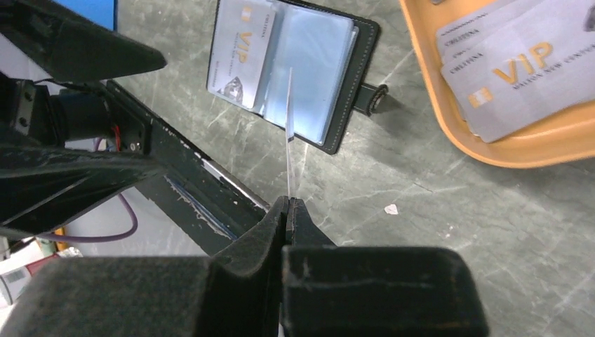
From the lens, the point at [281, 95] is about 25.9 centimetres away.
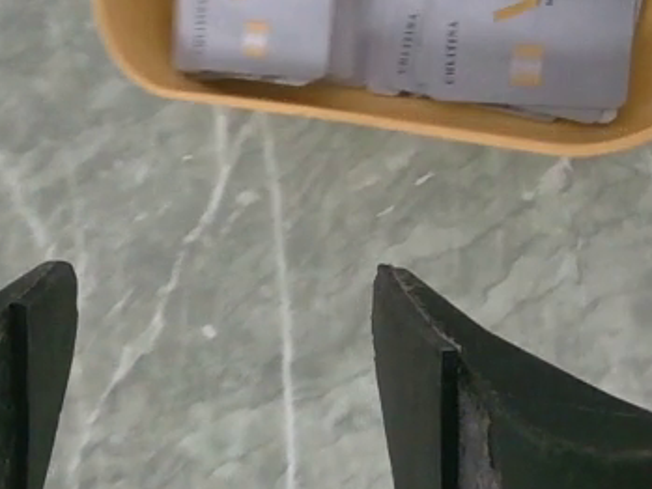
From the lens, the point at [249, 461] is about 30.5 centimetres away.
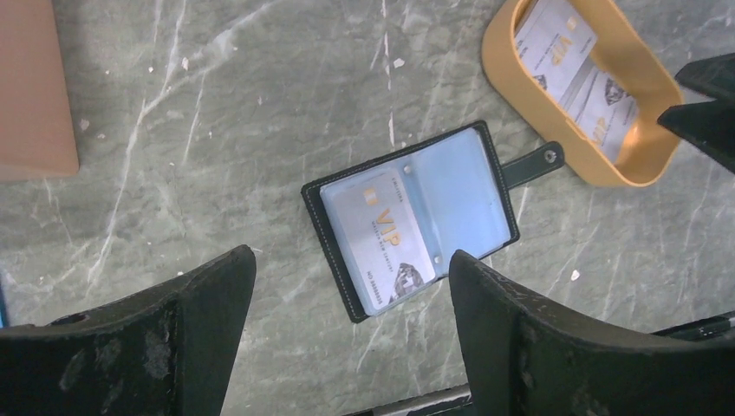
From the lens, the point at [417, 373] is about 28.9 centimetres away.
